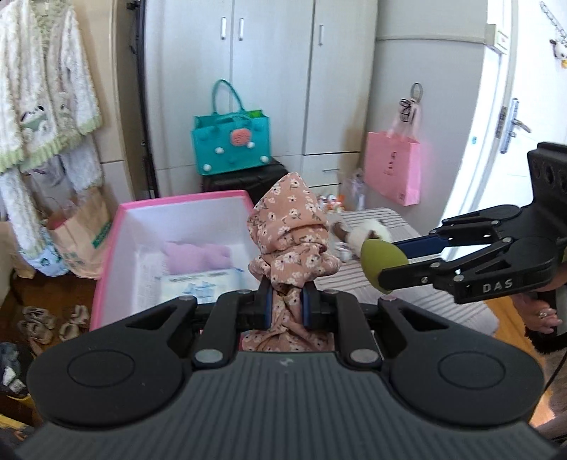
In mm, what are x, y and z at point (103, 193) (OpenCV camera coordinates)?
(-924, -128, 1114)

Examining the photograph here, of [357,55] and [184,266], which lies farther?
[357,55]

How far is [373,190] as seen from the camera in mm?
1291

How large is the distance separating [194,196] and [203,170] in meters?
0.613

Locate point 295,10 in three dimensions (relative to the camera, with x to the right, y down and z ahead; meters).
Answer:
(0.043, -0.887, 0.869)

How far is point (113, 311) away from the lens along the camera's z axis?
243 millimetres

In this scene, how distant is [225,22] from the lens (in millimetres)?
823

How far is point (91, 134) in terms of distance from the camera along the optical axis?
0.918 meters

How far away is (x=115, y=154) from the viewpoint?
104.5 centimetres

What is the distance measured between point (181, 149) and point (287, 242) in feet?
3.536

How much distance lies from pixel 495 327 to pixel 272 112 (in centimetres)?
111.6

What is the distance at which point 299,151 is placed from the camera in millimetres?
1273

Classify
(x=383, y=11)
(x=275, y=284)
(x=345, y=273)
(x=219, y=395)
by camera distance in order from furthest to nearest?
(x=383, y=11) → (x=345, y=273) → (x=275, y=284) → (x=219, y=395)

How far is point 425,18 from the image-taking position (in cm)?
72.8

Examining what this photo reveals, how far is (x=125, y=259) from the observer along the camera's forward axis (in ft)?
1.114

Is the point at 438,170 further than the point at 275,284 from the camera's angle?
Yes

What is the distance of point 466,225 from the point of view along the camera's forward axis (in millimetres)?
202

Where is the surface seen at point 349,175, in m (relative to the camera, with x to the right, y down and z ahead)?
(0.359, -0.238, 1.439)

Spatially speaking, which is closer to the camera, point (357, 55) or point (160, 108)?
point (160, 108)

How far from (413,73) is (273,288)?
1.161 m

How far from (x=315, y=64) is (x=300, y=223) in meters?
1.151

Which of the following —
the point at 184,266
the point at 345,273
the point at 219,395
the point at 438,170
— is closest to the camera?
the point at 219,395

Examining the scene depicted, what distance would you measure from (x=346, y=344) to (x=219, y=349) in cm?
3.5
